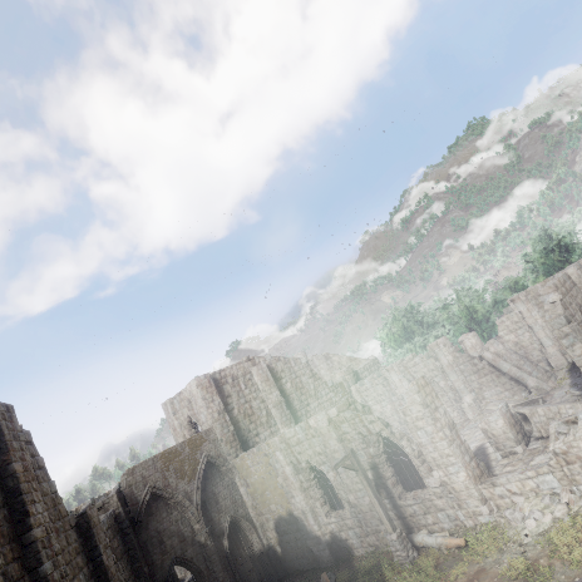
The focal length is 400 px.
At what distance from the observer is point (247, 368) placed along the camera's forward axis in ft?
104

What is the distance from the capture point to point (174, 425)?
102 feet

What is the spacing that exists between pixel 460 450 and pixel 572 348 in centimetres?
782

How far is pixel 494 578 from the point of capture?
40.7 ft

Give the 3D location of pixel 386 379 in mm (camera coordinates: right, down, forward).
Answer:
(8289, 7642, 34815)

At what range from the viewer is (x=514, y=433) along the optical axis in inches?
767

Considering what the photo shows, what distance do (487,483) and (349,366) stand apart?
890 inches

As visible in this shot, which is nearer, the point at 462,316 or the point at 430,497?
the point at 430,497

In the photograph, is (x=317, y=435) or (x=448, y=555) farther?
(x=317, y=435)

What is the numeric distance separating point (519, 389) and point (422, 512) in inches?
564

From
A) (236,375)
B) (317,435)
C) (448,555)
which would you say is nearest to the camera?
(448,555)

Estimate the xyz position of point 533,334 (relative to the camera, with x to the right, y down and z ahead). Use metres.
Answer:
(18.67, 3.35, 30.85)

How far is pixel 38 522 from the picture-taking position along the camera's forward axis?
483 inches

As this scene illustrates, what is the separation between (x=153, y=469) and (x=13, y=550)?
1259cm

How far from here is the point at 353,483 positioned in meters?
19.9

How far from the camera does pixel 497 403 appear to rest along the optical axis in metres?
26.4

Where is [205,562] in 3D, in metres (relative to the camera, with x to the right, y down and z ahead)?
(-4.76, 15.10, 22.87)

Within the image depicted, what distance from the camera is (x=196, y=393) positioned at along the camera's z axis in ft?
92.7

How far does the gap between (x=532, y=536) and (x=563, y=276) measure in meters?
15.7

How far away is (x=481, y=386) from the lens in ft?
96.7

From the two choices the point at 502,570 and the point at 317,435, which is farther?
the point at 317,435

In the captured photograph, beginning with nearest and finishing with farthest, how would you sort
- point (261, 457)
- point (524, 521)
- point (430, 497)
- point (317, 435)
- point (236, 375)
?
point (524, 521) → point (430, 497) → point (317, 435) → point (261, 457) → point (236, 375)

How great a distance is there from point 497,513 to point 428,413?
13.6ft
